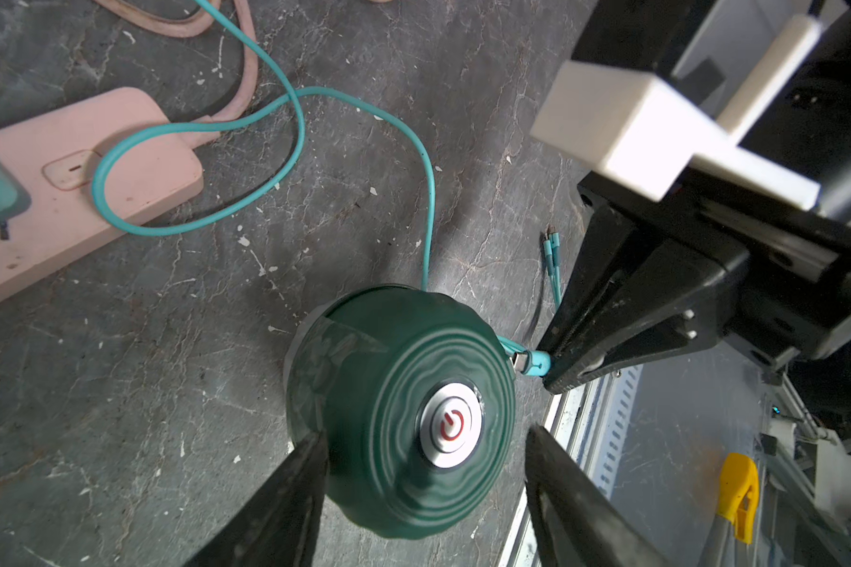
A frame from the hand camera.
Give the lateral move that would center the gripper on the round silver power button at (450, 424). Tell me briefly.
0.008 metres right.
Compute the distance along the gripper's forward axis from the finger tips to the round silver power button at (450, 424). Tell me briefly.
0.009 metres ahead.
